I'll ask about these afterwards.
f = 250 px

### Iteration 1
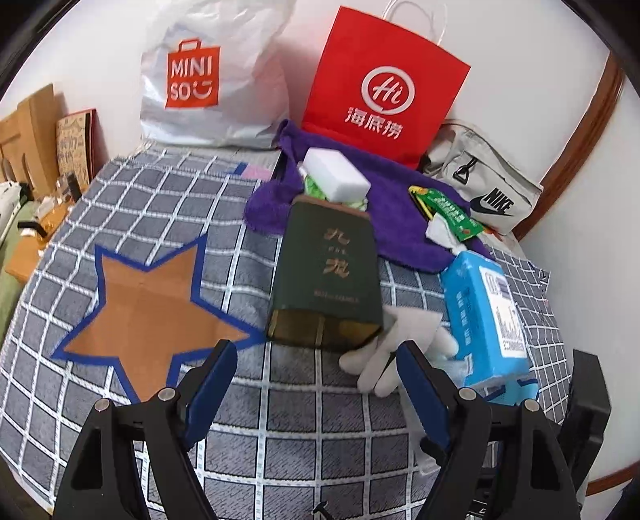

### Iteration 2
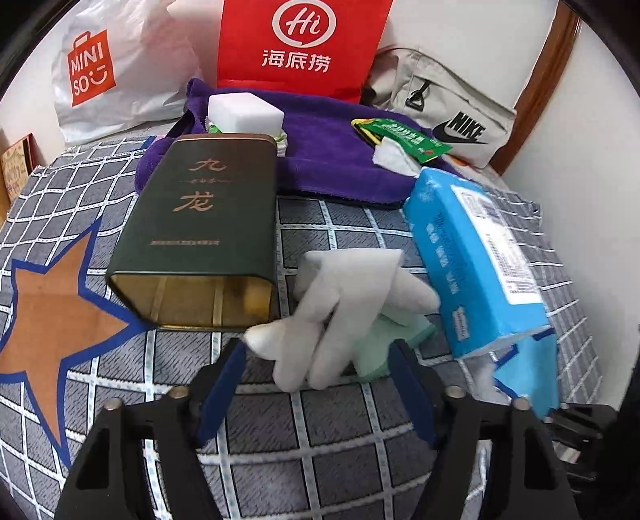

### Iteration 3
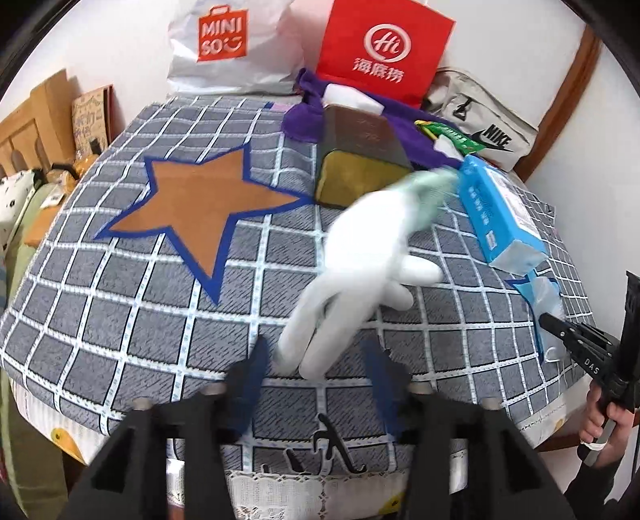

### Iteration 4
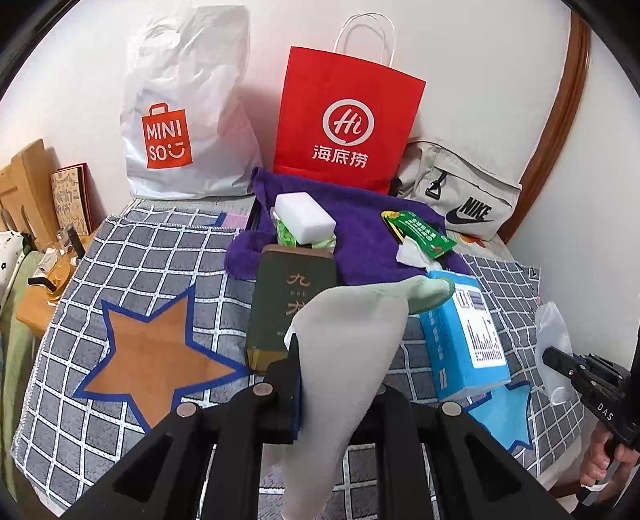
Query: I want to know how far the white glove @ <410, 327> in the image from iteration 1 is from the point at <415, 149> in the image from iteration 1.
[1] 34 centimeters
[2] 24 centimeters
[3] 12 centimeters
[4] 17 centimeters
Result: 1
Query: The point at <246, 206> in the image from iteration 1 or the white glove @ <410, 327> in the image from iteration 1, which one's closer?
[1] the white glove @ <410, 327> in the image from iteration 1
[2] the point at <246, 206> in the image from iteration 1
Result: 1
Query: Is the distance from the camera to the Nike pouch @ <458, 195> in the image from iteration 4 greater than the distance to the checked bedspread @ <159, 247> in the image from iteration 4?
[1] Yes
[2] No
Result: 1
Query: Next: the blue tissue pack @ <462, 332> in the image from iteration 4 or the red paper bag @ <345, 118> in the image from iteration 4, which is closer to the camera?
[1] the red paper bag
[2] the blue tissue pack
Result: 2
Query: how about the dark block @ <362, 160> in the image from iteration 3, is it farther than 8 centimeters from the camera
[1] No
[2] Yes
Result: 2
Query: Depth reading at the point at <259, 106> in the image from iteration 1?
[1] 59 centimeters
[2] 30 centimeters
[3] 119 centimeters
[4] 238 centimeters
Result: 2
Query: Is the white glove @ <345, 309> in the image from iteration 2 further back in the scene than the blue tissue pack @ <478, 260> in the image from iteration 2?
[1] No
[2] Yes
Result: 1
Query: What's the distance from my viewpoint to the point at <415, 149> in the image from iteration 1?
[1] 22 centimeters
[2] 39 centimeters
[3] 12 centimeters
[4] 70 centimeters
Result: 2
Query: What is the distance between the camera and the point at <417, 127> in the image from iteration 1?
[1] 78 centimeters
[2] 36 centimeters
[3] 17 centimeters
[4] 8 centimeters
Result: 2
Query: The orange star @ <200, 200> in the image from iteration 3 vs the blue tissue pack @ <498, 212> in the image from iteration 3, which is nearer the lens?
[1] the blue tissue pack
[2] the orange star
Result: 2
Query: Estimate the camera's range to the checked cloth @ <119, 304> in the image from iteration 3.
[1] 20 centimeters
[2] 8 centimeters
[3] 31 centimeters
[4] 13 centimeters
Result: 4
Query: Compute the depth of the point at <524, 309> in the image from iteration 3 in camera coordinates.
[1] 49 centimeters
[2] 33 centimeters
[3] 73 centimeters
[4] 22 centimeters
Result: 4
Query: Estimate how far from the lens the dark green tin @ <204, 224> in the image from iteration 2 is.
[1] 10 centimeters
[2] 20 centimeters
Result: 1
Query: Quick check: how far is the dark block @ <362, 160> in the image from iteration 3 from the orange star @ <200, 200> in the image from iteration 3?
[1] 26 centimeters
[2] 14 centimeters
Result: 2
